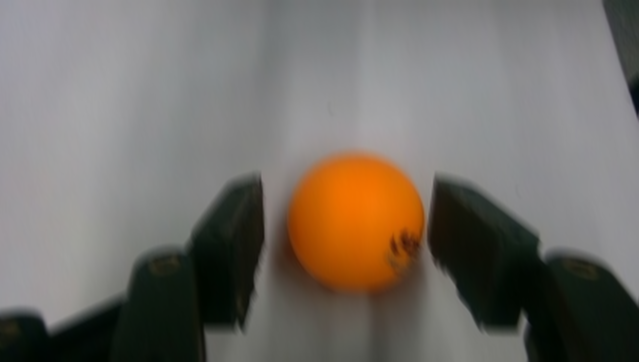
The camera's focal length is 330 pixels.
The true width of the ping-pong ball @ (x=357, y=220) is 3.8cm.
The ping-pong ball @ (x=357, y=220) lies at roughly 8.4cm from the camera.
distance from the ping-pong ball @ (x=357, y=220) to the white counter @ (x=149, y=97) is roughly 10.9cm
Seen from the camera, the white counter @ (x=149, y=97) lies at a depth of 13.9cm.
